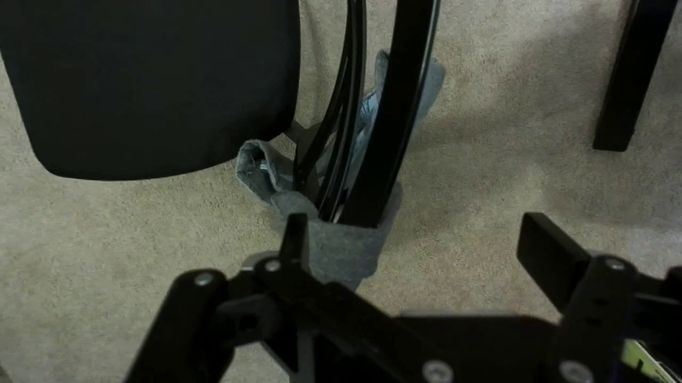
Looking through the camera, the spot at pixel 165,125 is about 0.588 m away.
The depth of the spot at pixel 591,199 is 1.066 m.
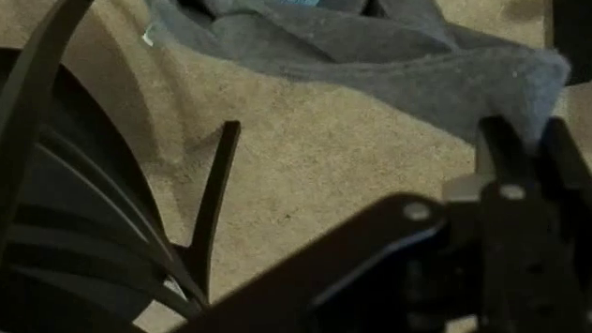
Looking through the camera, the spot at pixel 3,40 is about 1.196 m away.
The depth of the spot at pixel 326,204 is 1.432 m.
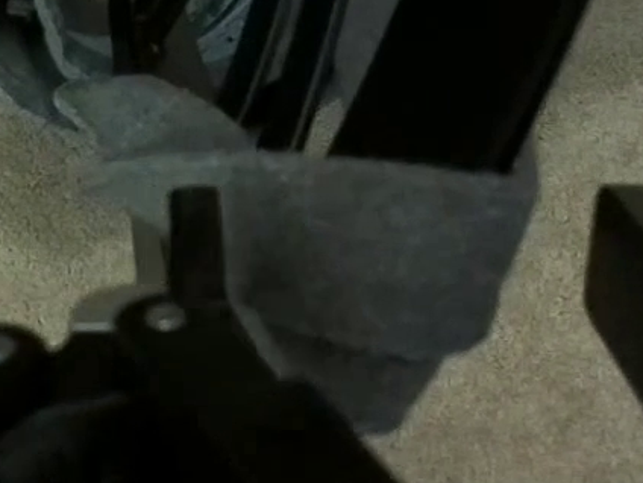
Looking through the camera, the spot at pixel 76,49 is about 0.406 m away.
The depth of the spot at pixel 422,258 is 0.156 m.
